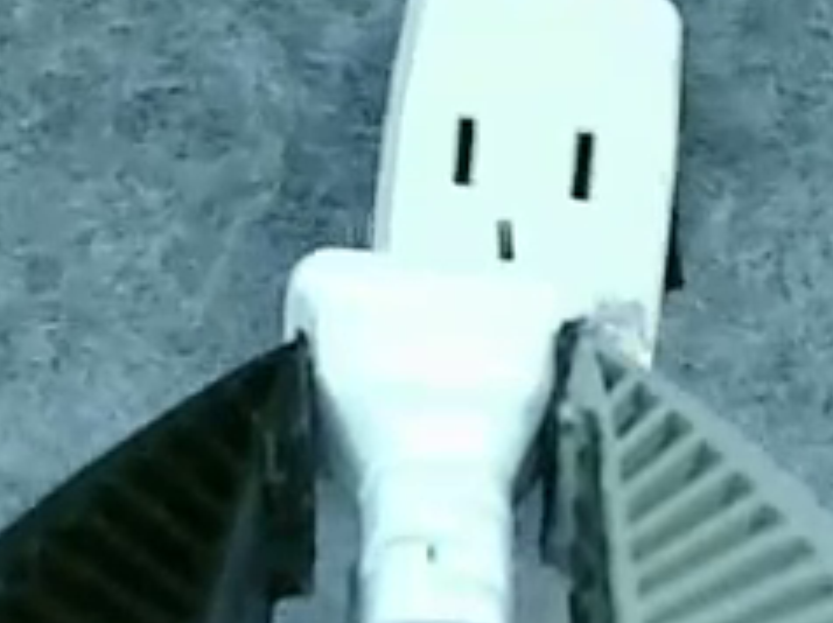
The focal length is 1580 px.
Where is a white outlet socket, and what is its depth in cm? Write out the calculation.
Pixel: (526, 127)
Opposite edges: (388, 105), (677, 137)
Span in the image = √((677 - 388)² + (137 - 105)²) = 291 px
Actual span ≈ 2.7 cm
Depth = focal length × actual span / span in the image = 1580 × 2.7 / 291 = 14.7 cm
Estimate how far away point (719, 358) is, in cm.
18.0
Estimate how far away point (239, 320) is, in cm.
17.8
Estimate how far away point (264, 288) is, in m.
0.18
